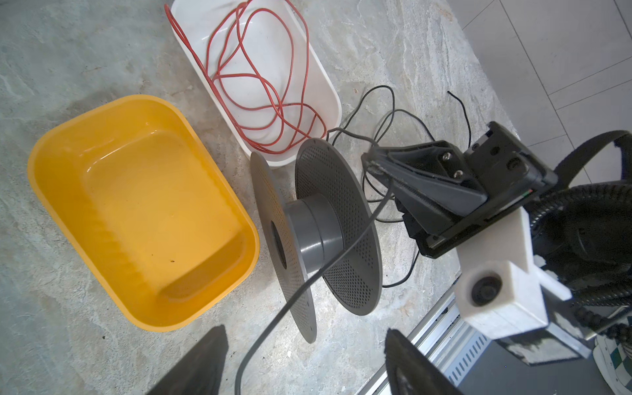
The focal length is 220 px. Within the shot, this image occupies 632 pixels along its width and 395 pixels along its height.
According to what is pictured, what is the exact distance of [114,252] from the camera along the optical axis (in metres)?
0.27

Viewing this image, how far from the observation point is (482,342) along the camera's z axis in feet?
1.43

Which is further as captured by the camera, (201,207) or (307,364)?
(307,364)

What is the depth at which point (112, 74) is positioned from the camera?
0.31 metres

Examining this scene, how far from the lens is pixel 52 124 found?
0.939 ft

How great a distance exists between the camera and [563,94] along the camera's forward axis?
0.49m

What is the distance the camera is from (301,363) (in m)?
0.35

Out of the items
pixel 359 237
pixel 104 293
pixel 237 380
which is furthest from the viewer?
pixel 237 380

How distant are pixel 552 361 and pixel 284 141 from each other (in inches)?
13.71

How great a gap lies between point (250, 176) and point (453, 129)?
0.45m

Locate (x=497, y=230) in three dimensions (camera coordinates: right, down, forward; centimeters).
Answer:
(13.7, 1.3, 15.7)

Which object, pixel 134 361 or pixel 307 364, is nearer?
pixel 134 361

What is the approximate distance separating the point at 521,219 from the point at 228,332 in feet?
1.14

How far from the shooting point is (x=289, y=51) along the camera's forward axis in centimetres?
35.7

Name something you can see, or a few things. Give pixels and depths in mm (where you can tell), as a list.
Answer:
- spool (314, 232): 225 mm
- white bin (328, 89): 333 mm
- yellow bin (44, 178): 234 mm
- red wire (269, 93)

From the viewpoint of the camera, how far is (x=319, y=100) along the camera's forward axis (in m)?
0.36

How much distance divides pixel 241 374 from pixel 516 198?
1.204 feet

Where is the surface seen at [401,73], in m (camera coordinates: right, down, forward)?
(0.198, -0.262, 0.453)
